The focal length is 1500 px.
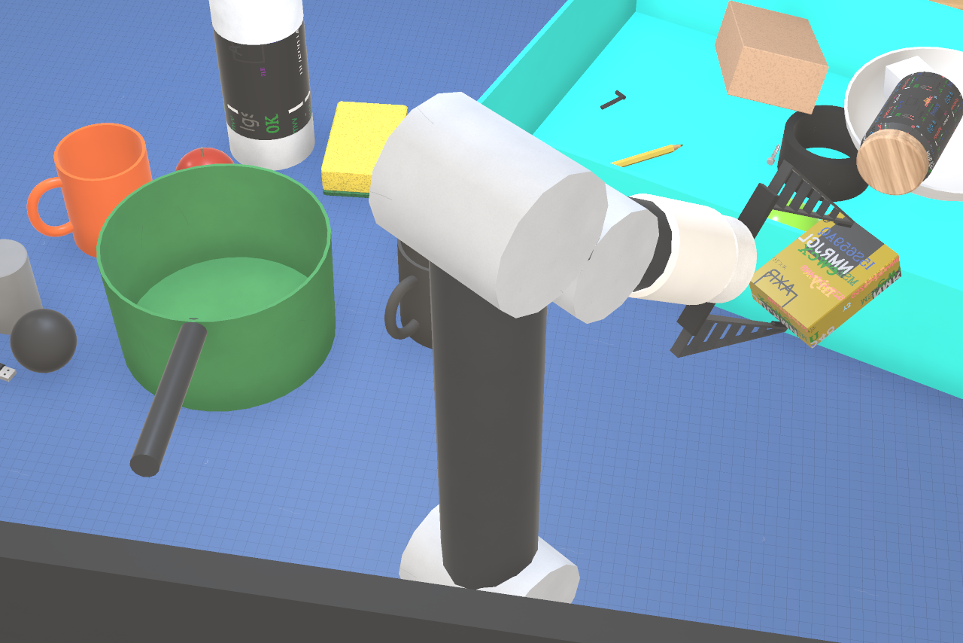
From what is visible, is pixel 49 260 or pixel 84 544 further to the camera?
pixel 49 260

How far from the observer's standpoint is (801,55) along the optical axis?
1.50 metres

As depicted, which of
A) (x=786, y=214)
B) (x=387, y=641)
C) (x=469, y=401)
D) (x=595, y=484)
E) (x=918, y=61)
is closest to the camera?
(x=387, y=641)

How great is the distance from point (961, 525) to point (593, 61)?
2.235ft

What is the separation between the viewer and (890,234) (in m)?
1.47

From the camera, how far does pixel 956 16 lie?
1.53 meters

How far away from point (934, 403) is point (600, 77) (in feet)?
1.76

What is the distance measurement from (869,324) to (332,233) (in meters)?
0.52

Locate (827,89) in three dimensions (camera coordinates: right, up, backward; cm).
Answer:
(37.5, 25.2, -162.8)

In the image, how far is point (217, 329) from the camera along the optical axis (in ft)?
4.03

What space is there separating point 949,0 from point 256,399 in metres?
1.99

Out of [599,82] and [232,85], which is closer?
[232,85]

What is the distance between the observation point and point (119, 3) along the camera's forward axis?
5.691 feet

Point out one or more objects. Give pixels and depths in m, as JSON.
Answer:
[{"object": "box", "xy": [824, 278], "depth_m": 1.138}, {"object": "pencil", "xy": [647, 155], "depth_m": 1.536}]

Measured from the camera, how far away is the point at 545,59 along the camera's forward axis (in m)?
1.52

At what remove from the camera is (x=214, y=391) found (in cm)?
128.5

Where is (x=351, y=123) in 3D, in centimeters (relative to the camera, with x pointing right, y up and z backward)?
(-13.2, 20.1, -153.0)

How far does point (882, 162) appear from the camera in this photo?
1.35m
